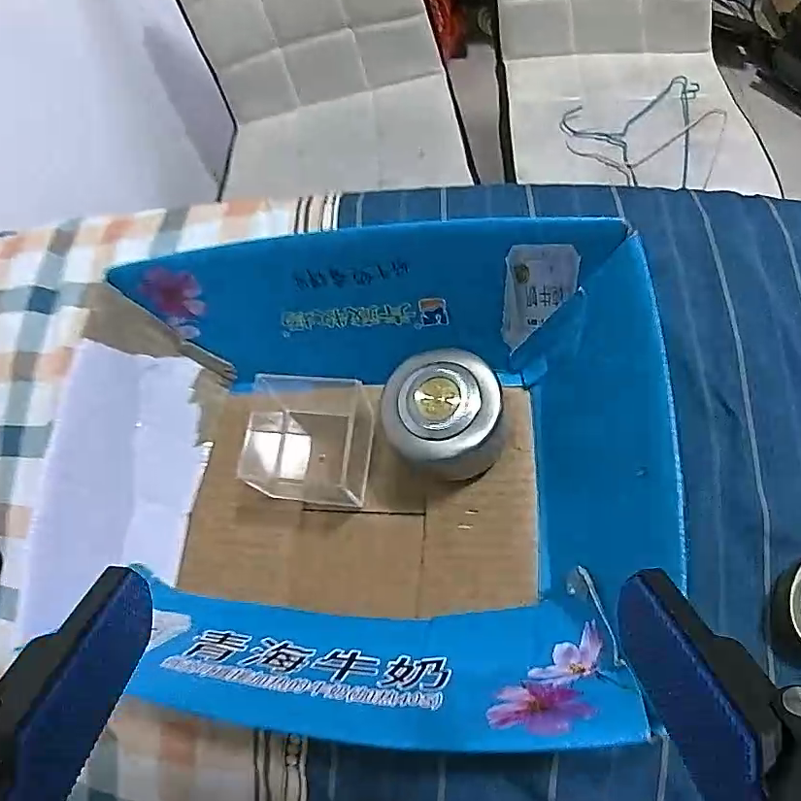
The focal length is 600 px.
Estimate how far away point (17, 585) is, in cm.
41.6
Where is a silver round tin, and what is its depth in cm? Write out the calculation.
Pixel: (444, 423)
Opposite edges: (381, 421), (501, 409)
Size in the image = √((501 - 381)² + (421 - 409)²) = 121 px
Real size ≈ 6.6 cm
Distance = focal length · real size / size in the image = 600 · 6.6 / 121 = 32.7 cm
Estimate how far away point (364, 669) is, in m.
0.28
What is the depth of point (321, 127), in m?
0.96
